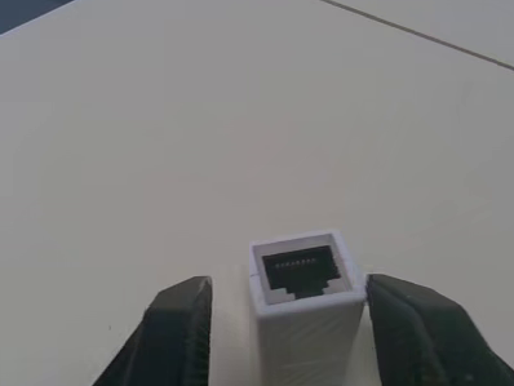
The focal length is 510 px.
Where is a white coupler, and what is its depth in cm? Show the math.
Pixel: (305, 311)
Edge pixels: (256, 319), (363, 307)
Apparent size = √((363 − 256)² + (319 − 307)²) = 108 px
True size ≈ 2.1 cm
Distance = focal length × true size / apparent size = 510 × 2.1 / 108 = 9.9 cm
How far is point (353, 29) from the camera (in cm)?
24.7
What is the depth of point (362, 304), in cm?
9.7
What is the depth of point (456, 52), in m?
0.23
